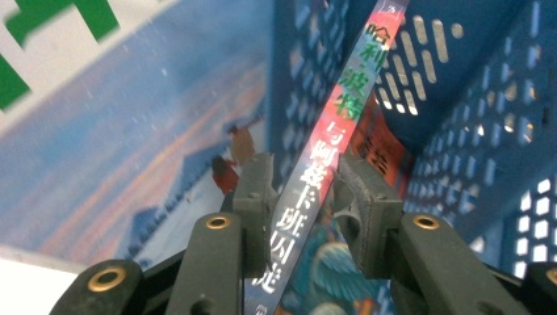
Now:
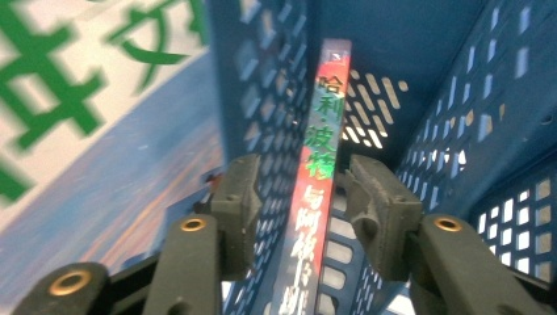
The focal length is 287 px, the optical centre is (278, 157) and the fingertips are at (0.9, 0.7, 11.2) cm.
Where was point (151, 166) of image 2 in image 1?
[172, 98]
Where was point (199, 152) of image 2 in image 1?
[224, 94]
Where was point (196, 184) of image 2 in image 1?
[218, 134]
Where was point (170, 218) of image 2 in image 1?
[187, 170]
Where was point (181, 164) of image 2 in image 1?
[205, 105]
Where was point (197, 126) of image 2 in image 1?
[225, 60]
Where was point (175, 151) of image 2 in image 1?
[199, 86]
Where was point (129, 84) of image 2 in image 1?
out of view
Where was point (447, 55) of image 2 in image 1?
out of view
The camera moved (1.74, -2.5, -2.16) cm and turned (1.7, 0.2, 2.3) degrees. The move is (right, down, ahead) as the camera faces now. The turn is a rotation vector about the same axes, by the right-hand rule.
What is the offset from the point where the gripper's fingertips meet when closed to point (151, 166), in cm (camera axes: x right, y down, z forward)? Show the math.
Same point in image 1: (172, 98)
Lens distortion: small
Corrected for the turn = (172, 98) rotated by (-1.7, -0.2, -2.3) degrees = (169, 111)
Parallax in y = 111 - 166 = -55 px
Pixels from centre = 111 - 157 = -46 px
Depth = (focal length · move down - pixels from centre · move ahead) / parallax = (287 · (-2.5) - (-46) · (-2.16)) / (-55) = (-717.5 - 99.36) / (-55) = -816.86 / (-55) = 14.9 cm
Right of the camera = (x - centre x) · depth / focal length = (151 - 278) · 14.9 / 287 = -6.6 cm
Down from the camera = (y - centre y) · depth / focal length = (166 - 157) · 14.9 / 287 = 0.5 cm
From the fingertips = (right, down, depth) - fingertips = (-6.6, 0.5, 14.9) - (0.9, 0.7, 11.2) = (-7.5, -0.2, 3.7) cm
Between the fingers? no
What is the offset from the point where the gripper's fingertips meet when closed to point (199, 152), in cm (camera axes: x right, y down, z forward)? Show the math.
Same point in image 1: (224, 94)
Lens distortion: small
Corrected for the turn = (224, 94) rotated by (-1.7, -0.2, -2.3) degrees = (221, 105)
Parallax in y = 105 - 152 = -47 px
Pixels from centre = 105 - 157 = -52 px
Depth = (focal length · move down - pixels from centre · move ahead) / parallax = (287 · (-2.5) - (-52) · (-2.16)) / (-47) = (-717.5 - 112.32) / (-47) = -829.82 / (-47) = 17.7 cm
Right of the camera = (x - centre x) · depth / focal length = (199 - 278) · 17.7 / 287 = -4.9 cm
Down from the camera = (y - centre y) · depth / focal length = (152 - 157) · 17.7 / 287 = -0.3 cm
From the fingertips = (right, down, depth) - fingertips = (-4.9, -0.3, 17.7) - (0.9, 0.7, 11.2) = (-5.8, -1.0, 6.5) cm
Between the fingers? no
